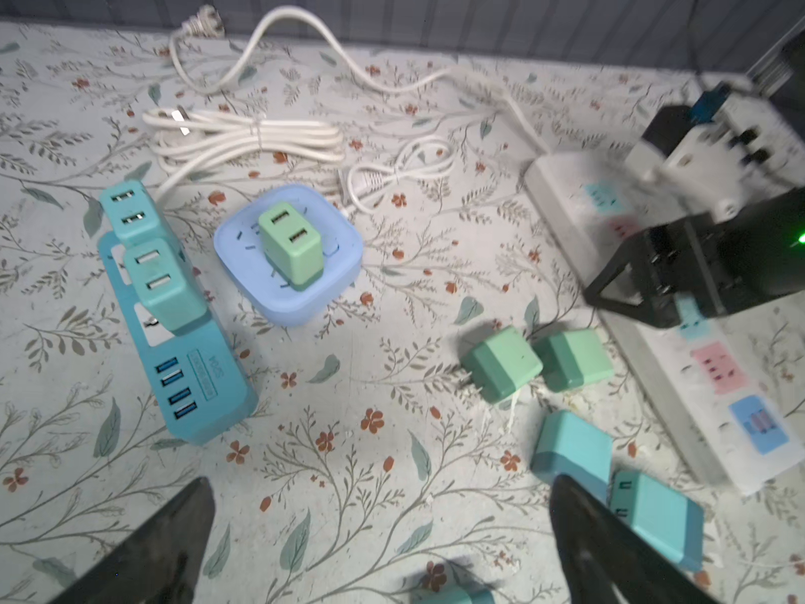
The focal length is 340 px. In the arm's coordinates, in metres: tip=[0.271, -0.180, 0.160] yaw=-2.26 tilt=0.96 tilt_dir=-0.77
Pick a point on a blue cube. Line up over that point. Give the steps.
Blue cube: at (237, 282)
Where the gripper would land: (350, 497)
Offset right in the image ≈ -0.092 m
Offset up in the image ≈ 0.135 m
Image right, in the arm's axes = (cos(yaw), sin(yaw)) = (cos(-2.26), sin(-2.26)) = (-0.636, -0.772)
Image up, in the arm's axes = (-sin(yaw), cos(yaw)) = (0.772, -0.636)
Move = offset right × image right + offset up × image up = -0.092 × (-0.636, -0.772) + 0.135 × (0.772, -0.636) = (0.163, -0.015) m
Goal = tip + move = (0.271, -0.180) + (0.163, -0.015) = (0.434, -0.195) m
Length of the move = √(0.163² + (-0.015)²) = 0.164 m
Lined up to begin with (within 0.02 m)? 0.164 ≥ 0.02, so no
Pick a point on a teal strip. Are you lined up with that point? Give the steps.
Teal strip: at (189, 376)
Where the gripper would land: (350, 497)
Offset right in the image ≈ -0.106 m
Offset up in the image ≈ 0.064 m
Image right, in the arm's axes = (cos(yaw), sin(yaw)) = (cos(-2.26), sin(-2.26)) = (-0.636, -0.772)
Image up, in the arm's axes = (-sin(yaw), cos(yaw)) = (0.772, -0.636)
Move = offset right × image right + offset up × image up = -0.106 × (-0.636, -0.772) + 0.064 × (0.772, -0.636) = (0.117, 0.041) m
Goal = tip + move = (0.271, -0.180) + (0.117, 0.041) = (0.388, -0.139) m
Length of the move = √(0.117² + 0.041²) = 0.124 m
Lined up (within 0.02 m)? 0.124 ≥ 0.02, so no
